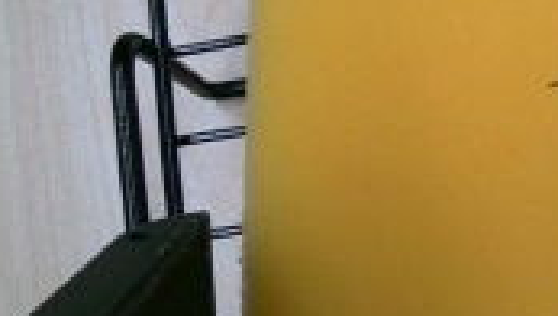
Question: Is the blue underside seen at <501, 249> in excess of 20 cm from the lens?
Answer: No

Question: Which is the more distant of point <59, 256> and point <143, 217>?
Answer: Point <59, 256>

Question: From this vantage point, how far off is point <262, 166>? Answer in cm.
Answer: 10.3 cm

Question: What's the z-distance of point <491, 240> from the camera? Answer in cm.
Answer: 9.3 cm

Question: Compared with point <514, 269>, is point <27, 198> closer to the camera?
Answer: No

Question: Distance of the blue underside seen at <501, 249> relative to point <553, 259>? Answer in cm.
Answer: 0.7 cm

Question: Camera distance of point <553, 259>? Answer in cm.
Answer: 9.1 cm

